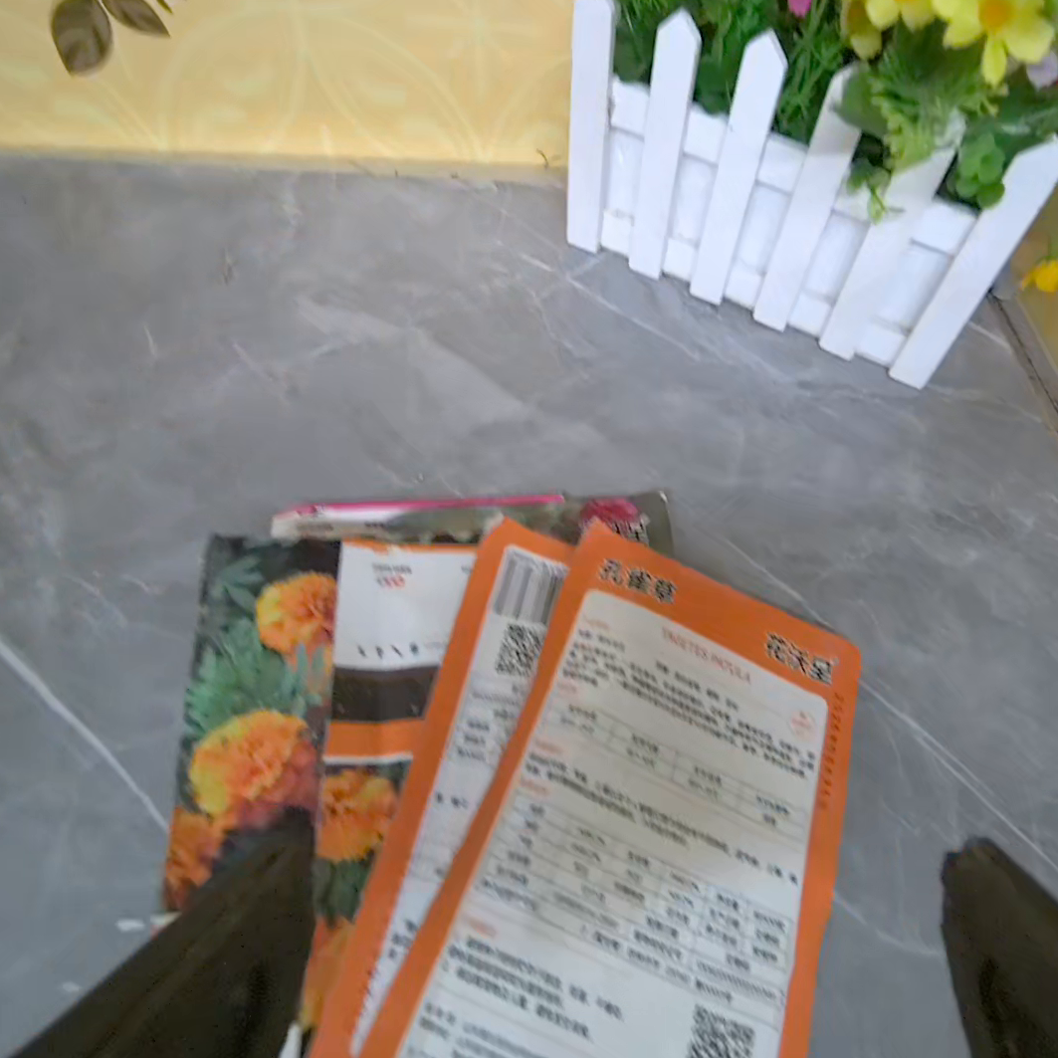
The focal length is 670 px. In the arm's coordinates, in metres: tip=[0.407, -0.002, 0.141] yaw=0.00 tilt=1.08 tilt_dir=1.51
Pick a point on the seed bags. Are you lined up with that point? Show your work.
Seed bags: at (573, 767)
Where the gripper would land if lowered vertically: (567, 932)
Gap right in the image ≈ 0.000 m
Gap up in the image ≈ 0.041 m
Image right, in the arm's axes = (cos(yaw), sin(yaw)) = (cos(0.00), sin(0.00)) = (1.000, 0.000)
Image up, in the arm's axes = (-sin(yaw), cos(yaw)) = (0.000, 1.000)
Move = gap right × image right + gap up × image up = 0.000 × (1.000, 0.000) + 0.041 × (0.000, 1.000) = (0.000, 0.041) m
Goal = tip + move = (0.407, -0.002) + (0.000, 0.041) = (0.407, 0.039) m
Distance to move = √(0.000² + 0.041²) = 0.041 m
Lined up (within 0.02 m)? 0.041 ≥ 0.02, so no
